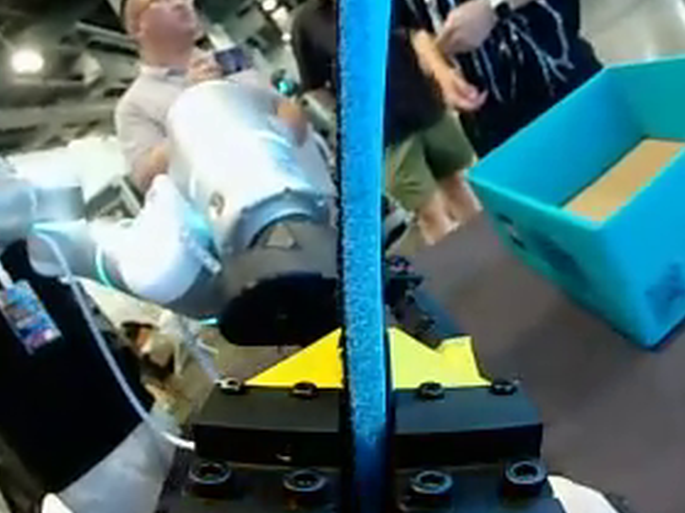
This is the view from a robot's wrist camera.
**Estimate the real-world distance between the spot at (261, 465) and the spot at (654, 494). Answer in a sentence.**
The vector from the spot at (261, 465) to the spot at (654, 494) has a length of 338 mm.

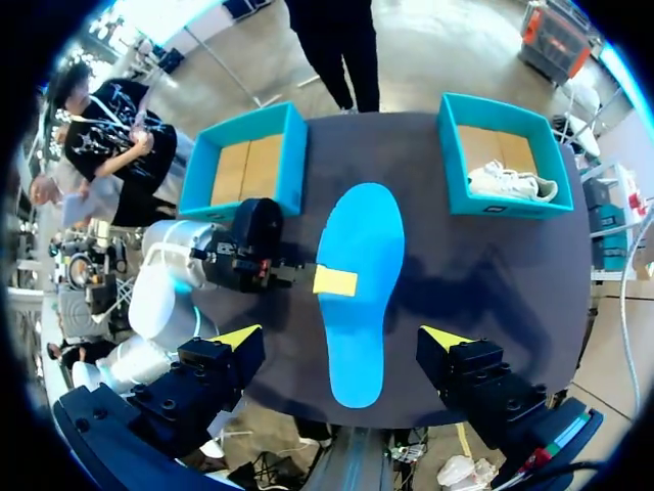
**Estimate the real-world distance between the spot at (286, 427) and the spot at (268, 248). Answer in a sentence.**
The vector from the spot at (286, 427) to the spot at (268, 248) has a length of 1820 mm.

